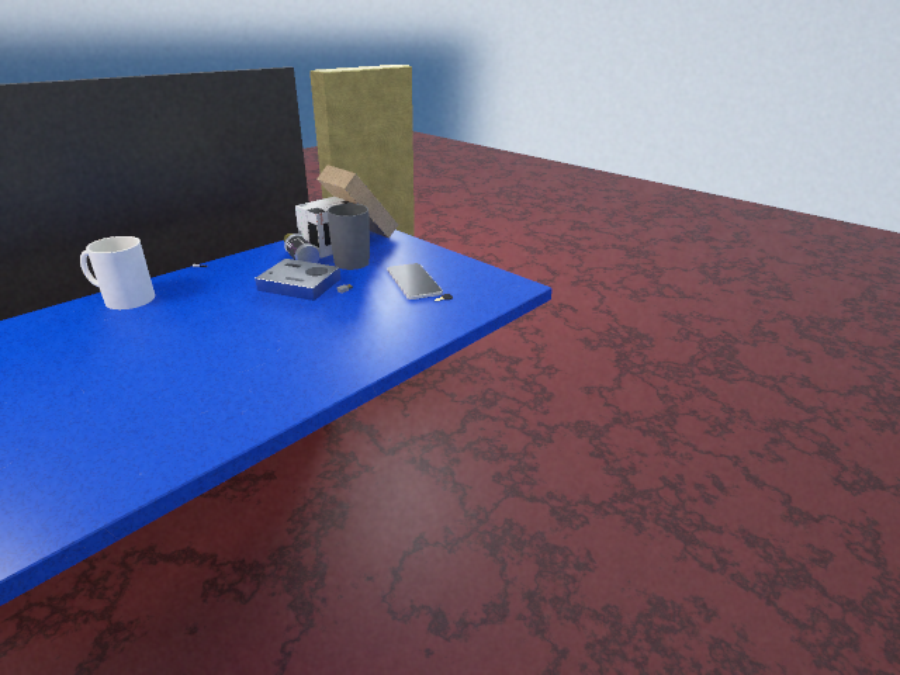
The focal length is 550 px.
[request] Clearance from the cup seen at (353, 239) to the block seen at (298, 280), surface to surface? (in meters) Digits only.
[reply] 0.045
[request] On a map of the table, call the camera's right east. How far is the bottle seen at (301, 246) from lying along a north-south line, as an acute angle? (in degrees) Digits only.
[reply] 33
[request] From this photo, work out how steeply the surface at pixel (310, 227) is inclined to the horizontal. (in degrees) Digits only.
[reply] 90
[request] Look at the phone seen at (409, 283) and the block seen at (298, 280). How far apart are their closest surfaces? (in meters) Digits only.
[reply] 0.102
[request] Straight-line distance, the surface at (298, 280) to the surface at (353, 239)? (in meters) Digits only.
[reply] 0.151
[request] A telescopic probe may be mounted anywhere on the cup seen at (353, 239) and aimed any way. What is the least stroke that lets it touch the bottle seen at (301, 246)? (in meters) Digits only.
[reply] 0.028
